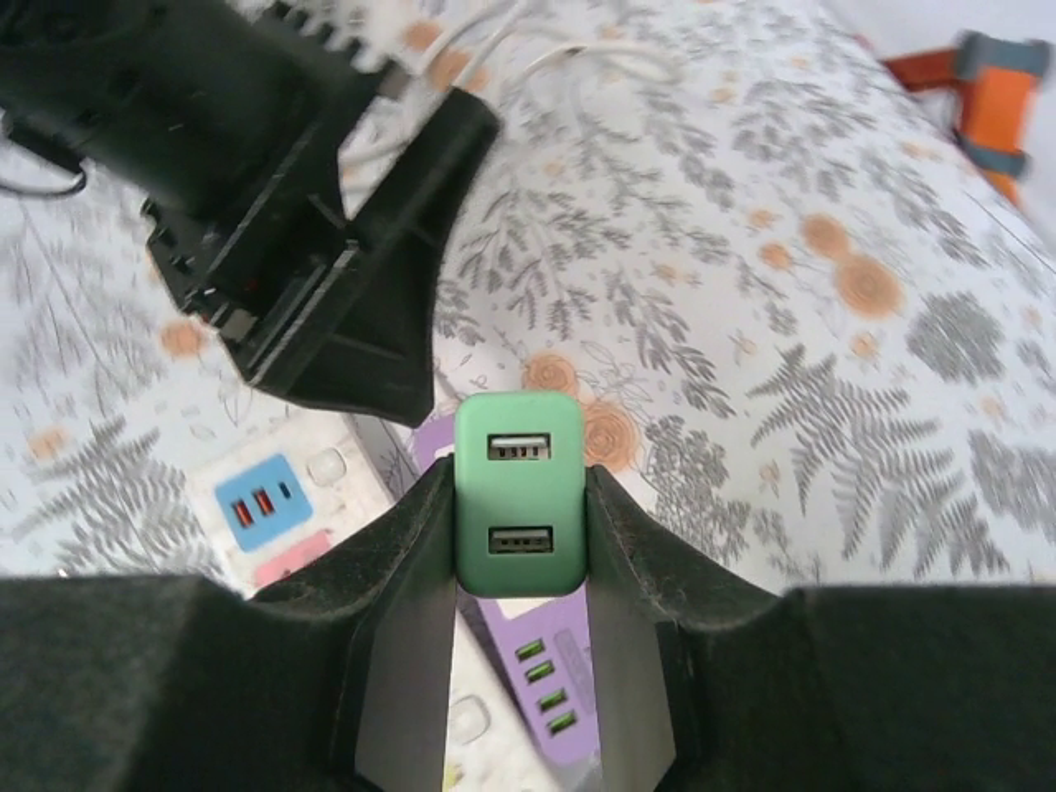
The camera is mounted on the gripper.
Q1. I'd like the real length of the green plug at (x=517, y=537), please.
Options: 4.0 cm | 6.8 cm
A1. 4.0 cm

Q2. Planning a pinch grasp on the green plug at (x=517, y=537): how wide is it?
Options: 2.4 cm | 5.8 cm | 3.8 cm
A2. 2.4 cm

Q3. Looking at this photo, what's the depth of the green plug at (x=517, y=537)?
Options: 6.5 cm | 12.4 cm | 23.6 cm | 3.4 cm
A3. 12.4 cm

